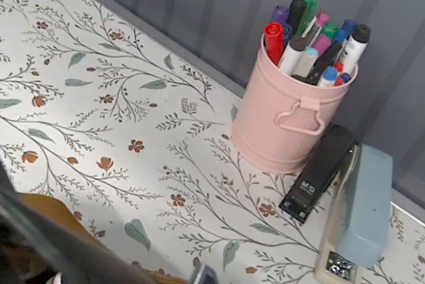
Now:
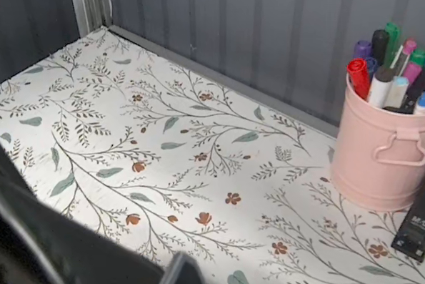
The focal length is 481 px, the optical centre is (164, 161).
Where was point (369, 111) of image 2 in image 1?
[278, 77]
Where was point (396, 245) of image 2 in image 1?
[283, 206]
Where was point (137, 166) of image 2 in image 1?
[38, 100]
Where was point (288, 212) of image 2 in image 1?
[188, 165]
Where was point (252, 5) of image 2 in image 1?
out of view
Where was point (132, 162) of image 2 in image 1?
[32, 95]
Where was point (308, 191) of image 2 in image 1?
[210, 146]
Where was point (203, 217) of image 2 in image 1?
[105, 162]
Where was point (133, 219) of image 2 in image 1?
[29, 157]
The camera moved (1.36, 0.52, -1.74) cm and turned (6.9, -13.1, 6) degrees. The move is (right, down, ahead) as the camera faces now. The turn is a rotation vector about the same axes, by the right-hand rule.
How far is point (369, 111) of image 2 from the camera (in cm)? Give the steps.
Match in image 1: (278, 77)
Lens distortion: small, but non-square pixels can throw off triangulation
Depth by eye ≈ 42.9 cm
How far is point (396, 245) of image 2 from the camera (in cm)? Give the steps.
Match in image 1: (283, 206)
Lens distortion: small, but non-square pixels can throw off triangulation
Depth by eye ≈ 45.0 cm
